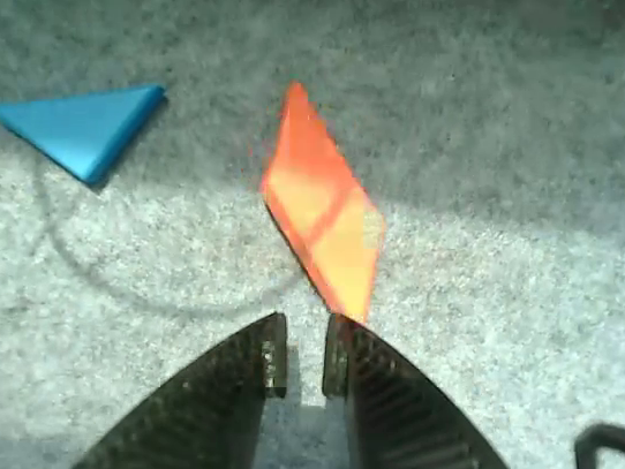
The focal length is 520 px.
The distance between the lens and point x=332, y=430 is 0.157 m.
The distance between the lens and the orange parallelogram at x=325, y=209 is 0.155 m.
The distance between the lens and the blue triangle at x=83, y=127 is 0.146 m.
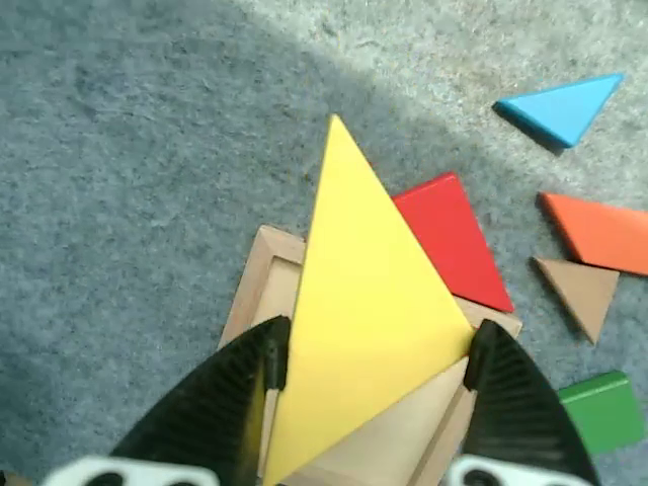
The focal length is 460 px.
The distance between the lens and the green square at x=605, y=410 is 0.208 m.
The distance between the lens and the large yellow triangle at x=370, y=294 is 0.123 m.
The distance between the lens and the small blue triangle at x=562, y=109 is 0.177 m.
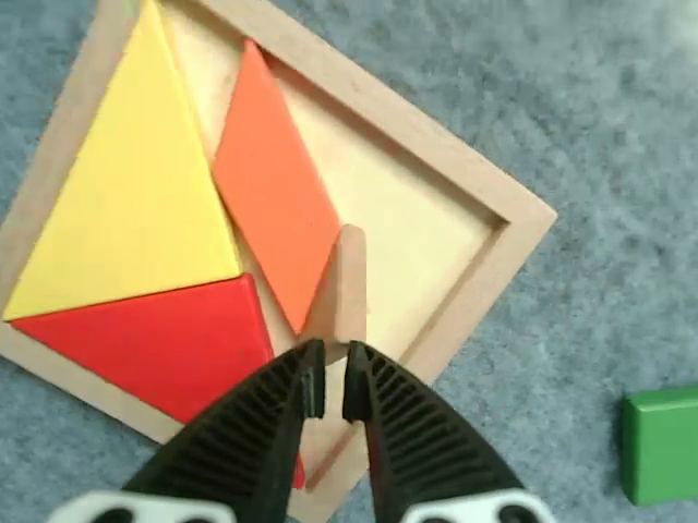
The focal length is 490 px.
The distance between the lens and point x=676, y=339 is 0.150 m.
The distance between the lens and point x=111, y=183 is 0.126 m.
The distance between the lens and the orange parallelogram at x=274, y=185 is 0.129 m.
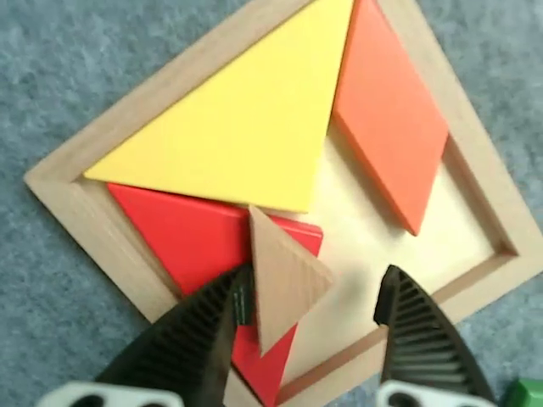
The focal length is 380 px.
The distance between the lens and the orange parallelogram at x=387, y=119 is 0.114 m.
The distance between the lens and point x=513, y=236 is 0.125 m.
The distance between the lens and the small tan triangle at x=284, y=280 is 0.117 m.
